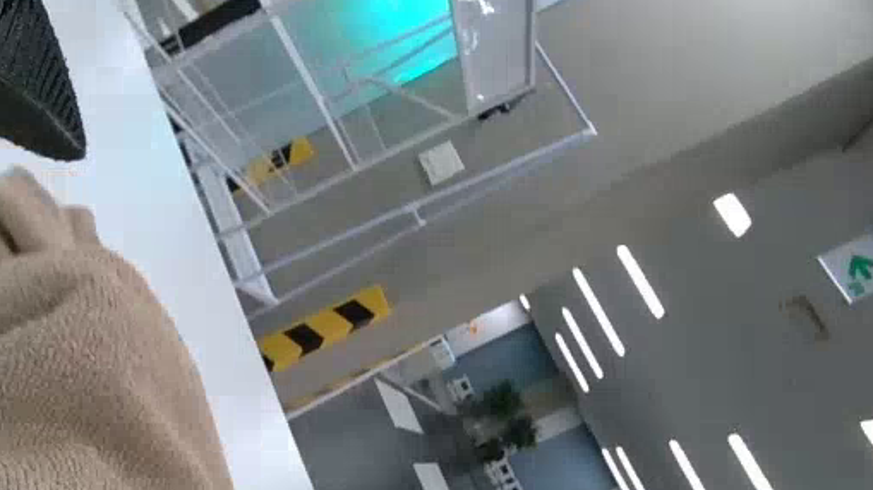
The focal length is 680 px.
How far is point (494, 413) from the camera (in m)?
12.575
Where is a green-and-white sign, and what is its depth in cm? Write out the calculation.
Location: (860, 266)
Endpoints: (847, 242), (870, 294)
Span in the image = √((870 - 847)² + (294 - 242)²) = 57 px
Real span ≈ 22.3 cm
Depth = focal length × real span / span in the image = 680 × 22.3 / 57 = 266.0 cm
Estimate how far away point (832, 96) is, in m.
2.108
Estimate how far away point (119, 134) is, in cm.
51.2
